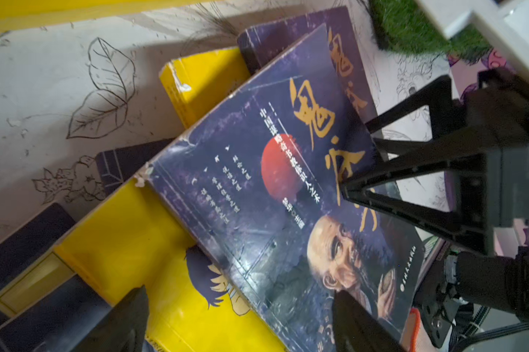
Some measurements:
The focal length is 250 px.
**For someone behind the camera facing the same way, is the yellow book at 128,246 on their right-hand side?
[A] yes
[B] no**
[B] no

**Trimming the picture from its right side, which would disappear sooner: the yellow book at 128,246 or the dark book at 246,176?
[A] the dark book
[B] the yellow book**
[A] the dark book

